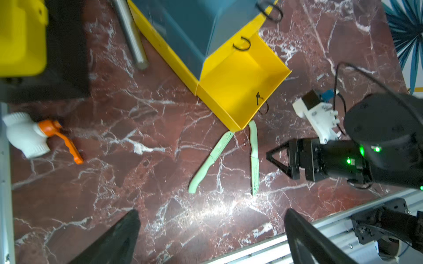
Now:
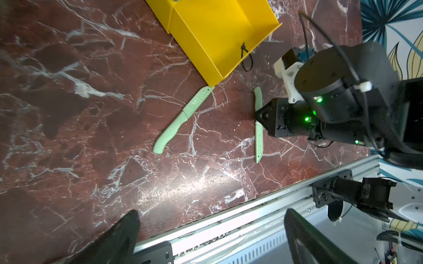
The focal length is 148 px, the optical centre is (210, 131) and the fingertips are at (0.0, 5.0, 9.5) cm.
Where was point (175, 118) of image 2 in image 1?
[204, 162]
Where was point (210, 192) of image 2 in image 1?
[239, 226]
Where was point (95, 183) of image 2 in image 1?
[147, 219]
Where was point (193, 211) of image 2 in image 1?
[224, 244]
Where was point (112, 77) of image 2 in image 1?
[157, 136]
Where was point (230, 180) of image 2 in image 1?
[257, 215]
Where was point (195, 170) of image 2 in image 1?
[224, 206]
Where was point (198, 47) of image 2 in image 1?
[218, 107]
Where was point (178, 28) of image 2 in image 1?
[202, 94]
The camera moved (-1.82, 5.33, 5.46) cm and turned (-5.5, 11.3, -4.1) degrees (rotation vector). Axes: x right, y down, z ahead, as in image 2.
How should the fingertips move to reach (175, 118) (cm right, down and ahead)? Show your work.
Match in image 1: (204, 162)
Lens distortion: small, but non-square pixels can throw off triangulation
Depth ≈ 28.6 cm
Right of the camera ≈ -6.9 cm
Down from the camera ≈ -2.3 cm
From the fingertips = (right, down, depth) - fingertips = (-6.9, -2.3, 28.6) - (0.0, 5.0, 9.5) = (-6.9, -7.3, 19.1) cm
Is that point where the fingertips would close? no
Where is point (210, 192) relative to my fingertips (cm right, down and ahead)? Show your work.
Match in image 1: (239, 226)
Lens distortion: small, but non-square pixels can throw off triangulation
Depth ≈ 31.4 cm
Right of the camera ≈ 0.0 cm
Down from the camera ≈ 12.2 cm
From the fingertips = (right, down, depth) - fingertips = (0.0, 12.2, 31.4) - (0.0, 5.0, 9.5) = (0.0, 7.2, 21.9) cm
Is that point where the fingertips would close? no
